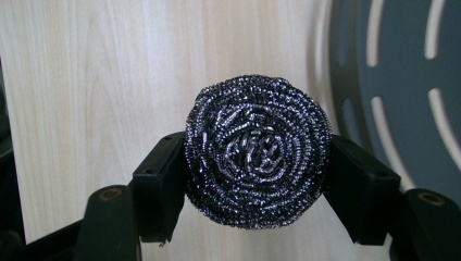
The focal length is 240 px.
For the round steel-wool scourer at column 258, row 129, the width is 4.5 centimeters.
